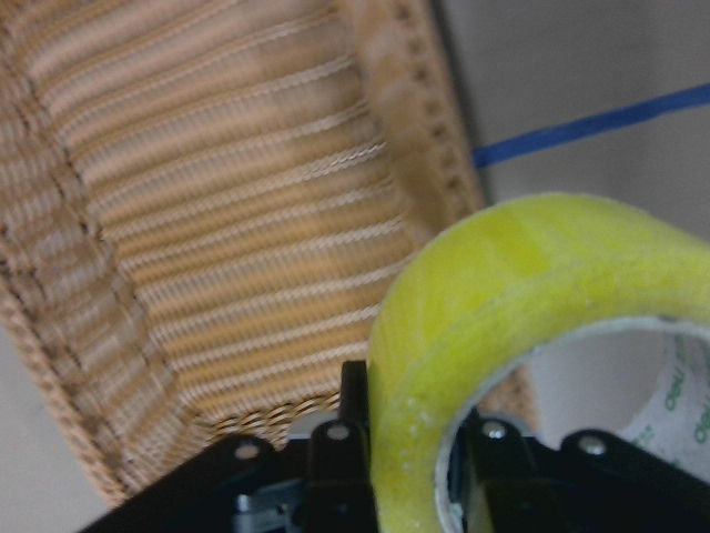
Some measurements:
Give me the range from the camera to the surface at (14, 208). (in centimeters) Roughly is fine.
28
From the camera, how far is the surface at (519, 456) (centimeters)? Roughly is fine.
10
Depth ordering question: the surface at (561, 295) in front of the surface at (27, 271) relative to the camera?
Yes.
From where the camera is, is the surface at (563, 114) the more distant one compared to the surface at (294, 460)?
Yes.
